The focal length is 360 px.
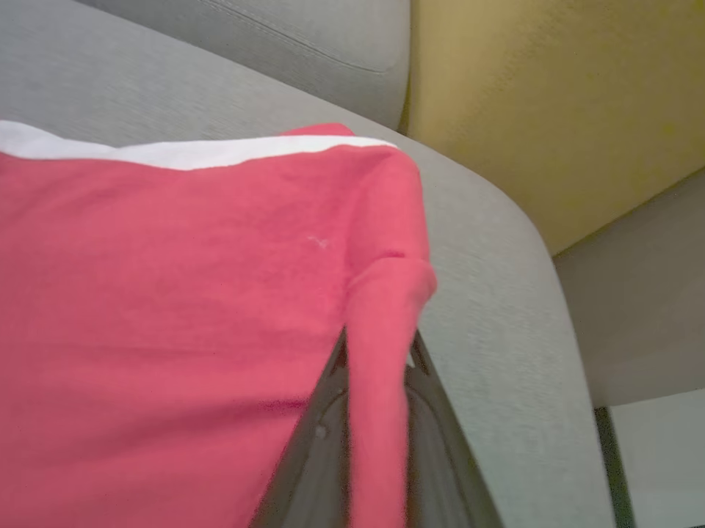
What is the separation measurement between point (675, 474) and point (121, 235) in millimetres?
841

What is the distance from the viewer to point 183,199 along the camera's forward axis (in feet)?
0.583

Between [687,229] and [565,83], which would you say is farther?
[687,229]

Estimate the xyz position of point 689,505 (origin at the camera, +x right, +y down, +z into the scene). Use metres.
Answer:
(0.554, 0.396, 0.508)

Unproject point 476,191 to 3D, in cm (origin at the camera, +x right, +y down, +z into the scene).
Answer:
(11.4, -6.6, 33.1)

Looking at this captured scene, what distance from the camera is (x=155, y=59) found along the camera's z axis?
0.239 metres

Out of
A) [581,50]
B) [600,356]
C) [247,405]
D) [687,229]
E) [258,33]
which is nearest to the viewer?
[247,405]

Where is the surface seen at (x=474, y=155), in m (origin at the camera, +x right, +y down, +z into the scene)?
(0.139, -0.124, 0.416)

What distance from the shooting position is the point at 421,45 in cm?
48.9

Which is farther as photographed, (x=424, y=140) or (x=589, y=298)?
(x=589, y=298)

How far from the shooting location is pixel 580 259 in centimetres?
53.4

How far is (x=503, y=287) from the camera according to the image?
0.868 feet

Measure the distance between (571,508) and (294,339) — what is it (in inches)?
7.72

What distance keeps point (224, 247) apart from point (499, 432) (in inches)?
6.99

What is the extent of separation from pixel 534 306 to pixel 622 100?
8.99 inches

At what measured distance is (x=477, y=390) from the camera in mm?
202

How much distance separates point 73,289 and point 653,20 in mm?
430

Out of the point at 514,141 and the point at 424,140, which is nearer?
the point at 514,141

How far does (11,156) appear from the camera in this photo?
0.165 meters

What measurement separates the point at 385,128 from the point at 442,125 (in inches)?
5.09

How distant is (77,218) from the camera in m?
0.162

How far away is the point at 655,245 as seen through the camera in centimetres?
44.1

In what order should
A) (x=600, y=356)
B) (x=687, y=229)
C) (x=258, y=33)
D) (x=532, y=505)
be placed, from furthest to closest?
(x=600, y=356), (x=687, y=229), (x=258, y=33), (x=532, y=505)
